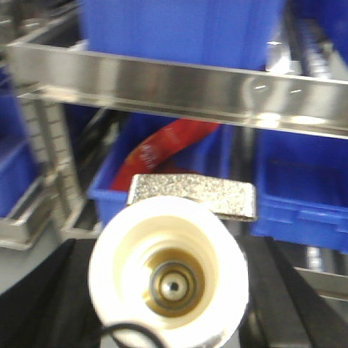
[request] What's the camera depth reading for the valve at (168, 270)? (in inches) Just the number.
[reply] 4.6
[request] Would you say the spot at pixel (119, 82) or the spot at pixel (160, 151) is farther from the camera?
[reply] spot at pixel (160, 151)
[request] Between the spot at pixel (332, 226) and the spot at pixel (224, 196), what's closest to the camera?
[reply] spot at pixel (224, 196)
[request] Find out if the spot at pixel (154, 180) is farther than 10 inches from the camera
[reply] No
